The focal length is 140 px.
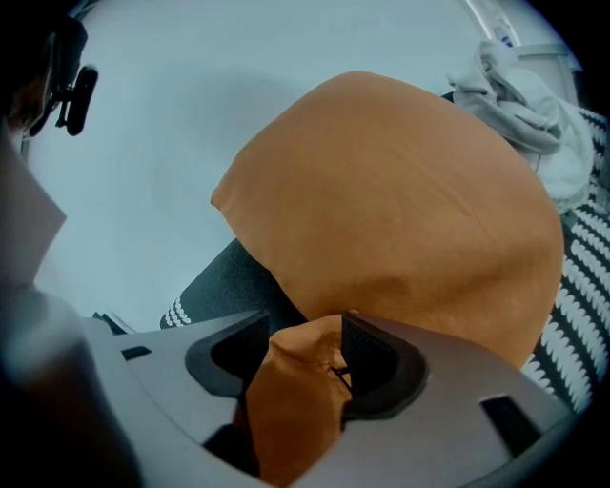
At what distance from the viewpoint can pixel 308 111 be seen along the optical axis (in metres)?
0.157

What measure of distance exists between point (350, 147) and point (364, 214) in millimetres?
72

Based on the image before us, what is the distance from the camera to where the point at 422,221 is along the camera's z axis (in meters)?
0.090

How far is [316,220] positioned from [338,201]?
2.6cm

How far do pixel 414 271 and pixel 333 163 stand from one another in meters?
0.118

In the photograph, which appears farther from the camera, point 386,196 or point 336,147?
point 336,147

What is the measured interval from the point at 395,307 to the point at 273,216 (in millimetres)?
141

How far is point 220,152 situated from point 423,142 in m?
0.362

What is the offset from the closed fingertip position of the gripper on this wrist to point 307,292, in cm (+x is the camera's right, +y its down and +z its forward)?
(1.1, -0.4, 2.5)

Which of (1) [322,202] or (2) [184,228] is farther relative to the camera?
(2) [184,228]

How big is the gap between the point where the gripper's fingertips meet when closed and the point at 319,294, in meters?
0.029

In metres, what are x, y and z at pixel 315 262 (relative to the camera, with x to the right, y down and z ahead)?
(0.011, 0.019, 0.125)

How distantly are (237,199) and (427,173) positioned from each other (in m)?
0.208

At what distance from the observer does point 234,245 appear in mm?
312

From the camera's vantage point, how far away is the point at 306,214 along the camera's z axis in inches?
5.23

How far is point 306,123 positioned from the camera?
151 millimetres

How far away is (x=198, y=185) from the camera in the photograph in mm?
283

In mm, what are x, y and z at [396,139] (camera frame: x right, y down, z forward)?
(85, -93, 103)

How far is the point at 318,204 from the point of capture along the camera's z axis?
0.424ft

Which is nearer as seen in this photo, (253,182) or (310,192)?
(310,192)

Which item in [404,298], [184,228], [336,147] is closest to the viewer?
[404,298]

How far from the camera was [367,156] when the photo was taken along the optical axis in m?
0.114

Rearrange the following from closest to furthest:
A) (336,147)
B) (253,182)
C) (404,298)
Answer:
(404,298) < (336,147) < (253,182)

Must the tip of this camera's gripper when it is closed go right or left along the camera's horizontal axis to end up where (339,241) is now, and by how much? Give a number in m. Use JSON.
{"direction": "right", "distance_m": 0.038}

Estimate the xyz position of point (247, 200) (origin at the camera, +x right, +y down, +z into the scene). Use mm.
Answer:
(-69, -49, 167)

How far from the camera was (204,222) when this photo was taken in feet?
1.075

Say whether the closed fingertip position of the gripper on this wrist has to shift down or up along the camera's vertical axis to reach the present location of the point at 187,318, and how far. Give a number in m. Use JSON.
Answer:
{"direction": "down", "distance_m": 0.188}
